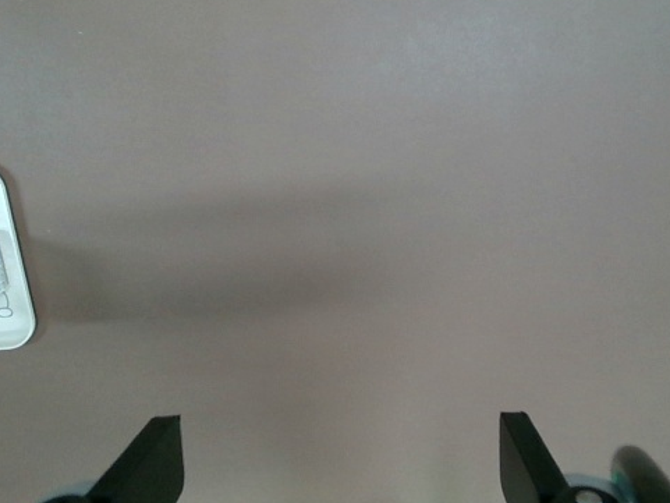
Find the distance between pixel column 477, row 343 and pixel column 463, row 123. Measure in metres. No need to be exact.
0.26 metres

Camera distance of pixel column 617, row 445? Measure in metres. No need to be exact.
0.65 metres

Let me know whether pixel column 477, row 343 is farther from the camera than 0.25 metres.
Yep

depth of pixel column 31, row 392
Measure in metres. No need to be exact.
0.69 metres

